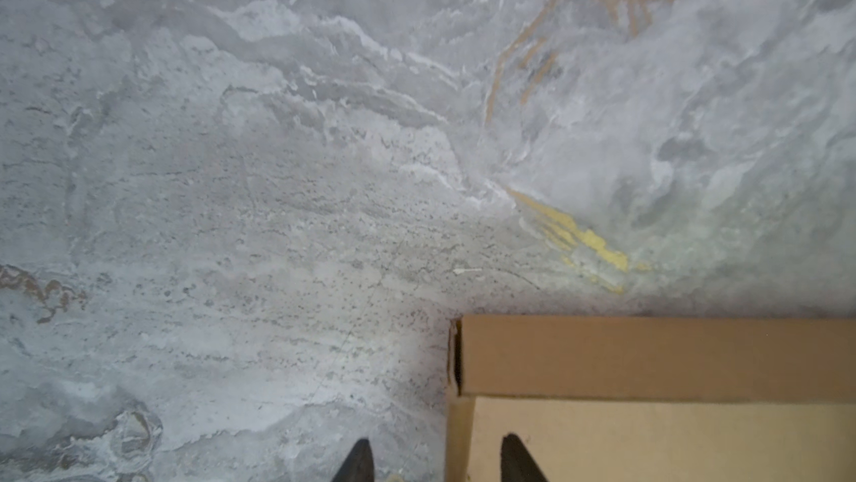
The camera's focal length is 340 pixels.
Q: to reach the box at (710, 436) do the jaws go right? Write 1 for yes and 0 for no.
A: 1
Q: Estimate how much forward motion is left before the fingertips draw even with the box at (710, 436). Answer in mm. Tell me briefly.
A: About 19 millimeters.
